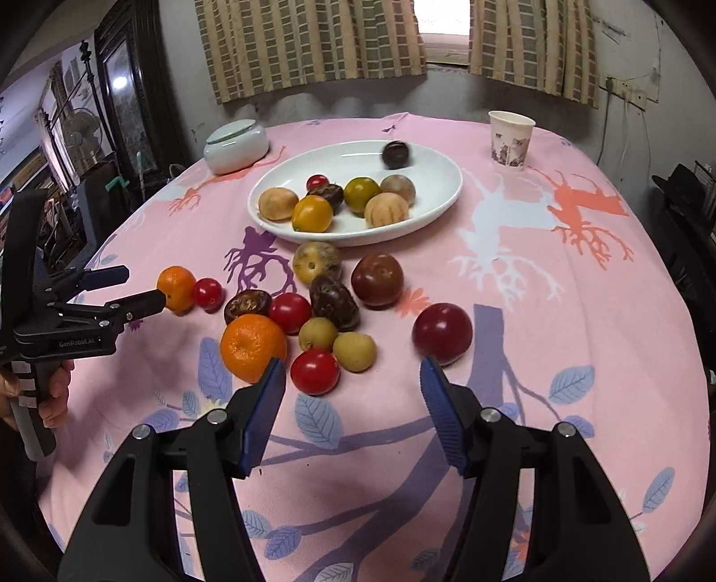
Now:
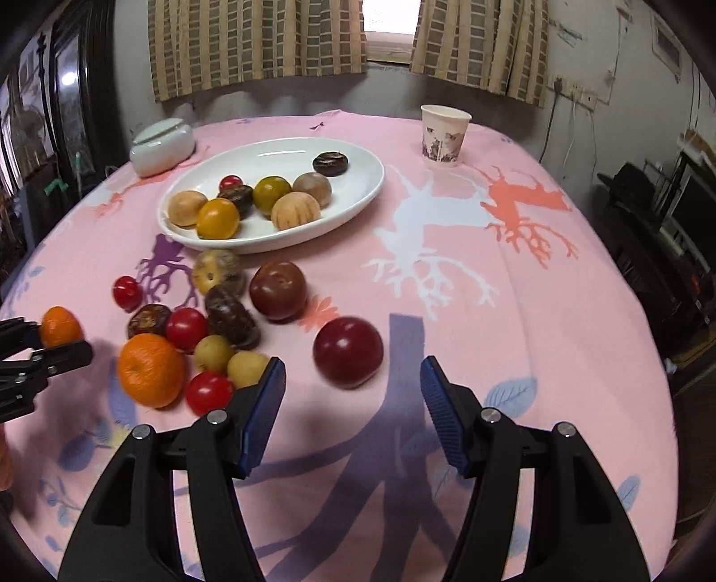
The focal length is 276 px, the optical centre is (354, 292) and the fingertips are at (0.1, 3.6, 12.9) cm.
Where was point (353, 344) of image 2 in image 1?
[450, 326]
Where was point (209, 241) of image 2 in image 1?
[306, 234]
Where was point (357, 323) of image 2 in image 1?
[452, 308]
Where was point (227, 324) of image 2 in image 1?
[335, 307]
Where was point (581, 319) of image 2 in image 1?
[634, 318]
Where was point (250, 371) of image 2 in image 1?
[358, 349]
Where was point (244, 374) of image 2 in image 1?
[351, 351]
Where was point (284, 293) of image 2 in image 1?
[386, 282]
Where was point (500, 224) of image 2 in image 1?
[565, 227]
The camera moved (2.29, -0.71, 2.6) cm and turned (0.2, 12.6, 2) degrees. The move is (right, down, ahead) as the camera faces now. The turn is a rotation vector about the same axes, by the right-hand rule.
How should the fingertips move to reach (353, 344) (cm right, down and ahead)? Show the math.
Match in image 1: (450, 326)
Lens distortion: too large to triangulate
Depth by eye ≈ 13.8 cm
Right of the camera = (x - centre x) · depth / focal length = (353 - 354) · 13.8 / 276 = -0.1 cm
Down from the camera = (y - centre y) · depth / focal length = (344 - 292) · 13.8 / 276 = 2.6 cm
From the fingertips = (right, down, depth) - fingertips = (-0.1, 2.6, 13.8) - (0.1, 3.6, 12.9) = (-0.2, -1.0, 0.9) cm
Would the fingertips close on that exact spot? maybe
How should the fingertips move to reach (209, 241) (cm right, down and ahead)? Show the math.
Match in image 1: (306, 234)
Lens distortion: too large to triangulate
Depth by eye ≈ 18.7 cm
Right of the camera ≈ -11.1 cm
Down from the camera ≈ -3.8 cm
From the fingertips = (right, down, depth) - fingertips = (-11.1, -3.8, 18.7) - (0.1, 3.6, 12.9) = (-11.2, -7.4, 5.8) cm
Would the fingertips close on that exact spot? no
